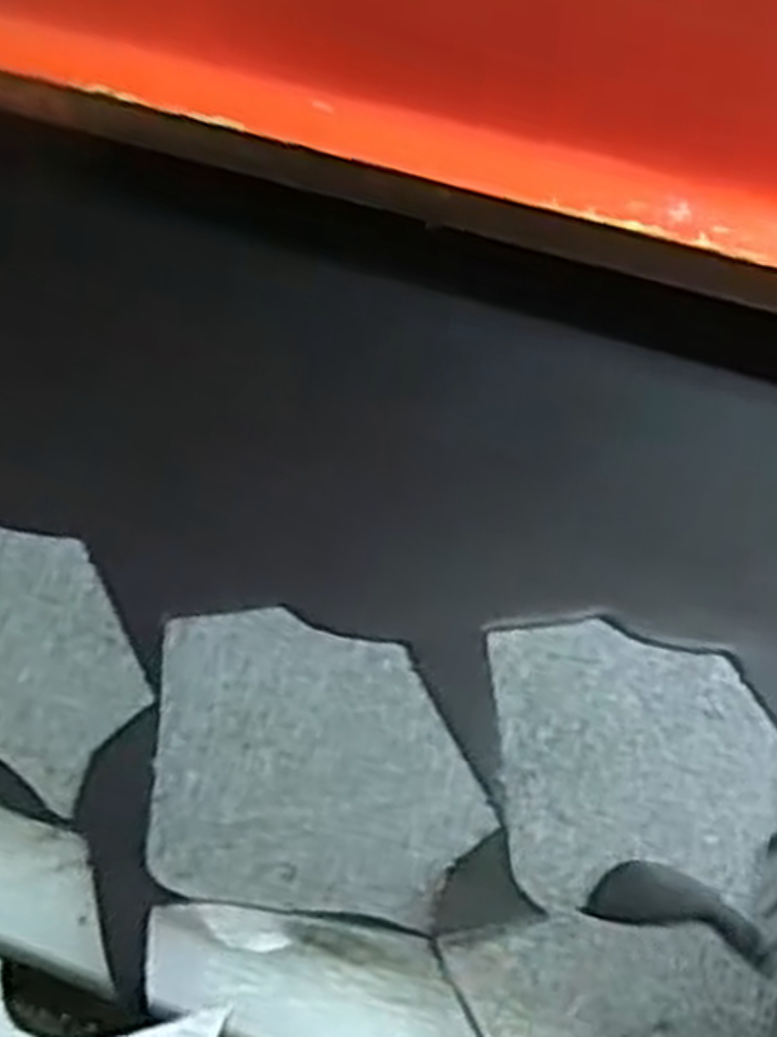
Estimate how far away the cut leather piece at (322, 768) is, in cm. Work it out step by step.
Endpoints: (150, 820), (497, 820)
True size ≈ 11.5 cm
Size in pixels = 497 - 150 = 347 px
Focal length ≈ 1320 px
Depth = focal length · true size / size in pixels = 1320 · 11.5 / 347 = 43.7 cm
